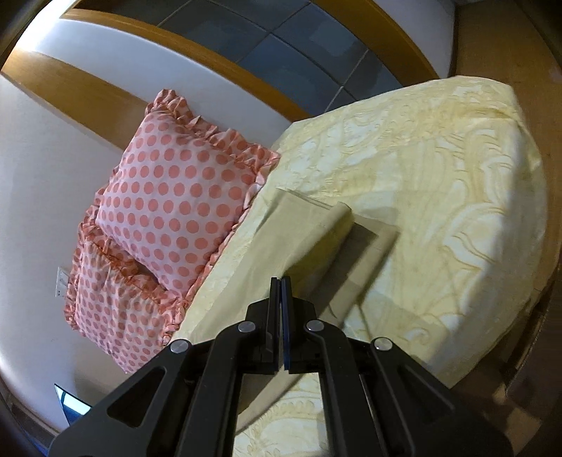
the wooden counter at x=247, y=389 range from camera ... Not in view.
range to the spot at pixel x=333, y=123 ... 0.283 metres.
